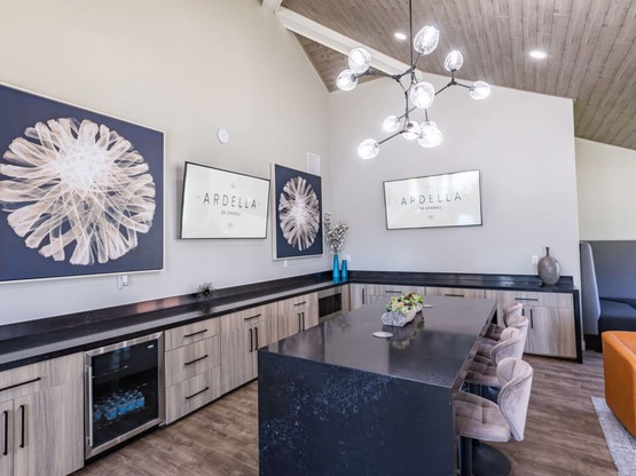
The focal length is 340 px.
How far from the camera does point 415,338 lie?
6.83 ft

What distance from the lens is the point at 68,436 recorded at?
2.13 metres

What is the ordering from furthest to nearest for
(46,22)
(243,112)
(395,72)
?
1. (395,72)
2. (243,112)
3. (46,22)

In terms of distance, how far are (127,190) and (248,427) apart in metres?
2.23

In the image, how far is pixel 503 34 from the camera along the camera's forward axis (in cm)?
328

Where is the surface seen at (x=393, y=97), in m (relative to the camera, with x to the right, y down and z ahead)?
(1.21, -2.24, 5.46)

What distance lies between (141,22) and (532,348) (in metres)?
5.52

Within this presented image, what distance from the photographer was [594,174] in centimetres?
570

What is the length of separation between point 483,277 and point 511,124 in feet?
7.00

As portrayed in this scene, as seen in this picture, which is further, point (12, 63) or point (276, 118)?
point (276, 118)

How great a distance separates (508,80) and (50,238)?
5.15 m

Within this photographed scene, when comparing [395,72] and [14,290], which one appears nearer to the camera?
[14,290]

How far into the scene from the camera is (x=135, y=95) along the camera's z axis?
311 centimetres

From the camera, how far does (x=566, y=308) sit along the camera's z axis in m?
4.01

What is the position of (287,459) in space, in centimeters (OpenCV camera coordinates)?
(-16, 113, 174)

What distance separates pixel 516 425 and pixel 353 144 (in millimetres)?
4918

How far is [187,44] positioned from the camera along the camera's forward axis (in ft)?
11.8

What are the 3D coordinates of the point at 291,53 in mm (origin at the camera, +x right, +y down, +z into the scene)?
(-394, -2770, 5127)

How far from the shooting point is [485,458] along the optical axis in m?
2.24

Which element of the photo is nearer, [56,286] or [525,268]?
[56,286]

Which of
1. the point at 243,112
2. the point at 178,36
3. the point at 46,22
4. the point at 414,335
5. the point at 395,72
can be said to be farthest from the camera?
the point at 395,72

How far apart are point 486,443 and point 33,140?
385 cm

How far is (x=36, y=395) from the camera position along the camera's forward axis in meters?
1.98
